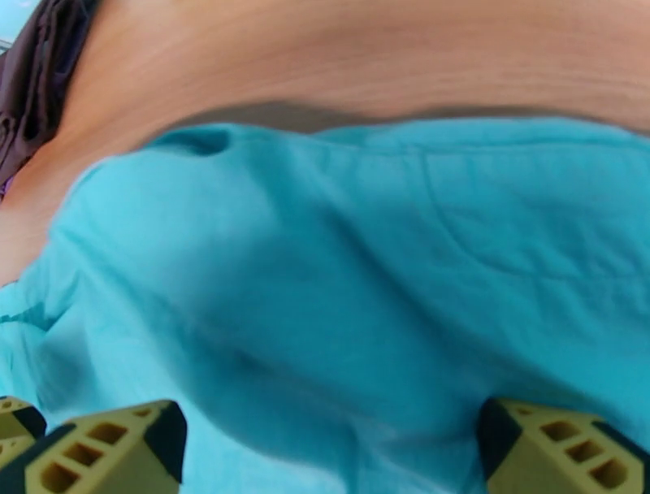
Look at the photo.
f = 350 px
(1) Which ways, and how much each, should the gripper shift so its fingertips land on the trousers at pixel (342, 284)? (Unit: cm) Leave out the unit. Use signs: + is right and up and forward.
Solution: (+0.0, +2.7, +3.3)
